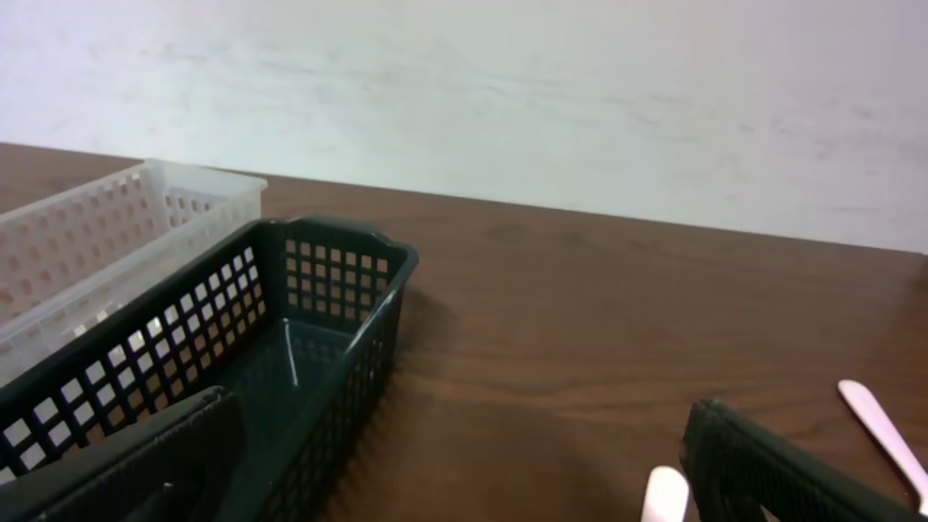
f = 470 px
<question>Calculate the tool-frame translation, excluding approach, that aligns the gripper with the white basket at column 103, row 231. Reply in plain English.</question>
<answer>The sideways and vertical offset from the gripper's axis to the white basket at column 103, row 231 is 28.3cm left and 6.2cm down.</answer>
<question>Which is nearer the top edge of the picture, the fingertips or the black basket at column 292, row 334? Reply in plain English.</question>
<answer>The black basket at column 292, row 334 is nearer the top of the picture than the fingertips.</answer>
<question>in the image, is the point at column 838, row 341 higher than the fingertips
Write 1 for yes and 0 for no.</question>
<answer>1.</answer>
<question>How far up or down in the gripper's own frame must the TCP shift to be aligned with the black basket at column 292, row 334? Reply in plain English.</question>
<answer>The TCP, moving up or down in gripper coordinates to center on the black basket at column 292, row 334, needs to go 13.1cm down.</answer>
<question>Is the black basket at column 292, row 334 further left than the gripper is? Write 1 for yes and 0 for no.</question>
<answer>1</answer>
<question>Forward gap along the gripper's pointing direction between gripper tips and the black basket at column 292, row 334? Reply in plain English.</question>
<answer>The approach depth from the fingertips to the black basket at column 292, row 334 is about 23.1cm.</answer>
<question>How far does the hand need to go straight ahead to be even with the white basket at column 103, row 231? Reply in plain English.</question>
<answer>Along the tool axis, the white basket at column 103, row 231 sits beyond the tool tip by 27.0cm.</answer>
